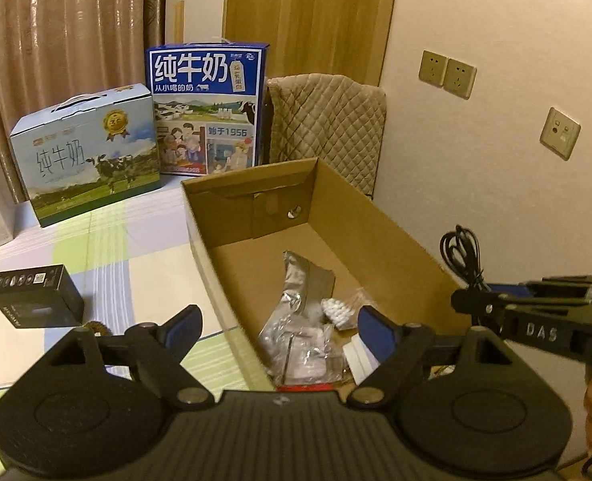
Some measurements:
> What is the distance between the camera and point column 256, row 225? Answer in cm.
approximately 47.4 cm
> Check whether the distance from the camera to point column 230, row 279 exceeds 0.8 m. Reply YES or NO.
NO
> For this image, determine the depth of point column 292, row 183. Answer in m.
approximately 0.452 m
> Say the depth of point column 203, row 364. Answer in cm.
approximately 32.2 cm
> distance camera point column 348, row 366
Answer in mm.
approximately 306 mm
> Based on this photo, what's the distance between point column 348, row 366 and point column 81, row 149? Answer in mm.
approximately 538 mm
